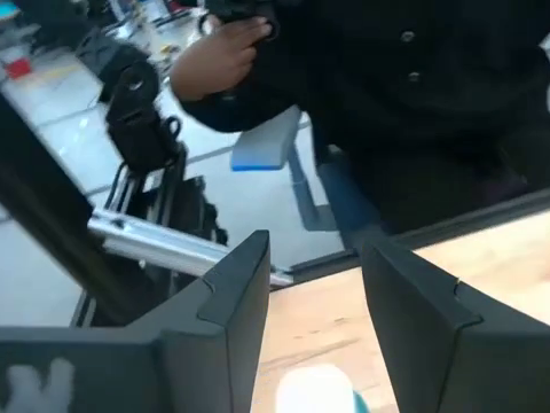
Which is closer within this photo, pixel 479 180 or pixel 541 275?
pixel 541 275

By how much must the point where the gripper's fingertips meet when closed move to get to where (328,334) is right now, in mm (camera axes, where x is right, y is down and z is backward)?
(23, 68, -144)

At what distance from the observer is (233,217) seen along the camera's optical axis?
1.61m

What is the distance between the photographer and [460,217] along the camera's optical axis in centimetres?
29.5

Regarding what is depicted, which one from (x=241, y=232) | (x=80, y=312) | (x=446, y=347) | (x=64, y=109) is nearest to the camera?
(x=446, y=347)

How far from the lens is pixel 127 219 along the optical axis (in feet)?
0.85

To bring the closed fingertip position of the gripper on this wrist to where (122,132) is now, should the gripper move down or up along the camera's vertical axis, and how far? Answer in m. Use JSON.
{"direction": "up", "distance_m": 0.104}

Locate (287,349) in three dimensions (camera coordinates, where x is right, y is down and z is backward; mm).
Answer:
(9, 98, -253)

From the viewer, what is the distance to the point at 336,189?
818mm

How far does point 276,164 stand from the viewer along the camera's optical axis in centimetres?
56.7

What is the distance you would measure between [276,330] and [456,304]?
21.8cm

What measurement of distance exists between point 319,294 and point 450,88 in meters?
0.39

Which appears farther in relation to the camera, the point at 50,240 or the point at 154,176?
the point at 154,176

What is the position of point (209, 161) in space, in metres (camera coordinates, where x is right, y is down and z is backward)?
(-0.358, -0.248, -2.049)

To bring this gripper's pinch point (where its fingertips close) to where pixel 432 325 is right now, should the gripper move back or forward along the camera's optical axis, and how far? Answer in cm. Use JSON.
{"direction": "back", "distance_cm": 4.5}

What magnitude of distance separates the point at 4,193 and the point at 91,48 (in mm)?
269

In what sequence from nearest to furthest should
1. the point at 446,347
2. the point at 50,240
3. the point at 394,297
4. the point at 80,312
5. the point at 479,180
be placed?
the point at 446,347 → the point at 394,297 → the point at 50,240 → the point at 80,312 → the point at 479,180

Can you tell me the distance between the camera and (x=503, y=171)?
22.65 inches

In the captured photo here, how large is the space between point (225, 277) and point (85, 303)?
26.6 cm

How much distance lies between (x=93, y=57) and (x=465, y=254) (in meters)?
0.41

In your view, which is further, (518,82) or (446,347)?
(518,82)

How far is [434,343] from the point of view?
0.06 m

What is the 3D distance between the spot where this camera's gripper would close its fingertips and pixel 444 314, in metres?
0.05

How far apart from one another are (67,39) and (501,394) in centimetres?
52.6

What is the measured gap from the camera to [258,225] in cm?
151.1

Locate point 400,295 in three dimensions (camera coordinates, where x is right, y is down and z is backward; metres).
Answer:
(0.026, 0.018, -0.076)

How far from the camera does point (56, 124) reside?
3.30 m
